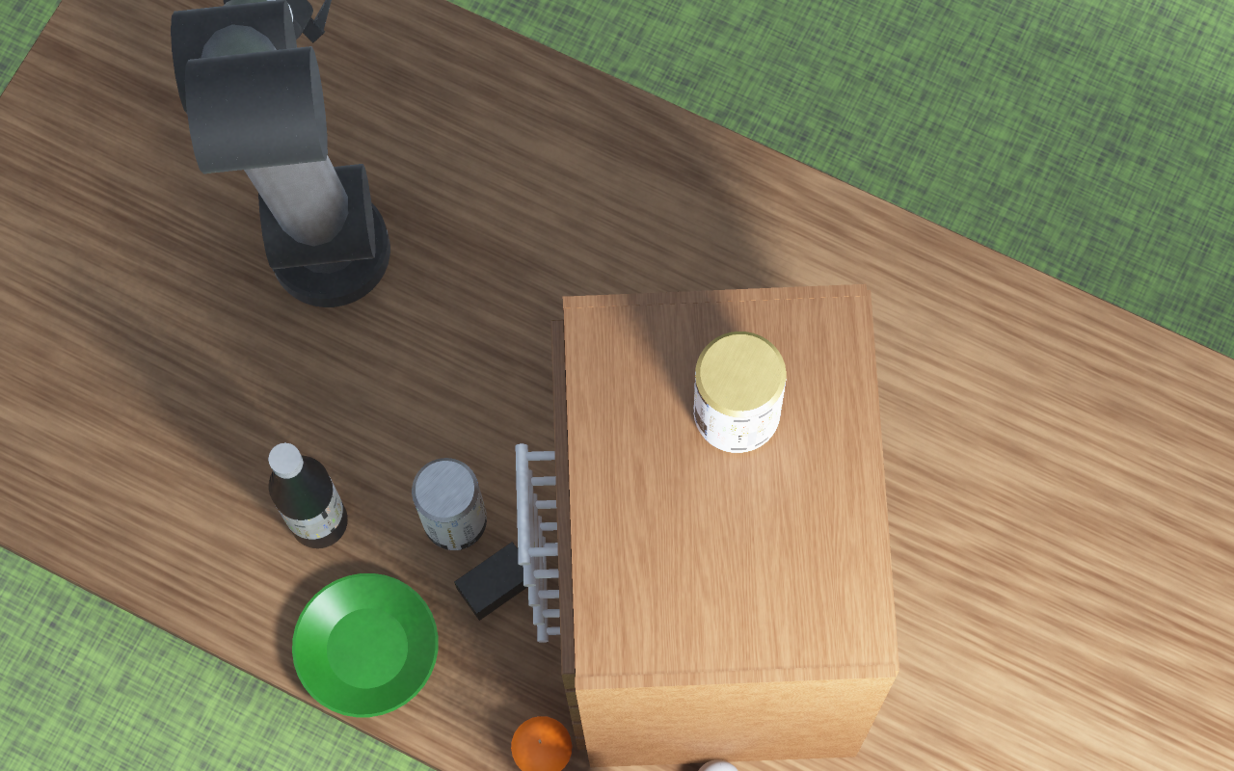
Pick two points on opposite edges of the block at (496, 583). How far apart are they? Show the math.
Physical size ≈ 4.7 cm
Endpoints: (482, 562), (508, 600)
Size in pixels = √((508 - 482)² + (600 - 562)²) = 46 px
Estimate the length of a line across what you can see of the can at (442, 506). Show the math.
Physical size ≈ 6.3 cm
Endpoints: (419, 515), (480, 492)
Size in pixels = √((480 - 419)² + (515 - 492)²) = 65 px
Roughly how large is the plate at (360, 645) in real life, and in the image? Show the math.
Physical size ≈ 14.7 cm
Endpoints: (292, 645), (438, 645)
Size in pixels = 438 - 292 = 146 px
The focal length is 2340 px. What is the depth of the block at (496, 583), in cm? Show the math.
Depth = focal length × physical size / size in pixels = 2340 × 4.7 / 46 = 239.1 cm
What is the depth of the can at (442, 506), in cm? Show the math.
Depth = focal length × physical size / size in pixels = 2340 × 6.3 / 65 = 226.8 cm
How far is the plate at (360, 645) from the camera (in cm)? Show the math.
Depth = focal length × physical size / size in pixels = 2340 × 14.7 / 146 = 235.6 cm
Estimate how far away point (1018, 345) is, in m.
2.461
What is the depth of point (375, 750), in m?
3.010
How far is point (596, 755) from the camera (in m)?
2.259
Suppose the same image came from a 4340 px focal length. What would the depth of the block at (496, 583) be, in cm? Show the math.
Depth = focal length × physical size / size in pixels = 4340 × 4.7 / 46 = 443.4 cm
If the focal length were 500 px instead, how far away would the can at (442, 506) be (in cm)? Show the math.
Depth = focal length × physical size / size in pixels = 500 × 6.3 / 65 = 48.5 cm
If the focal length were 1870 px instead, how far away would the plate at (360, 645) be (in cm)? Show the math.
Depth = focal length × physical size / size in pixels = 1870 × 14.7 / 146 = 188.3 cm
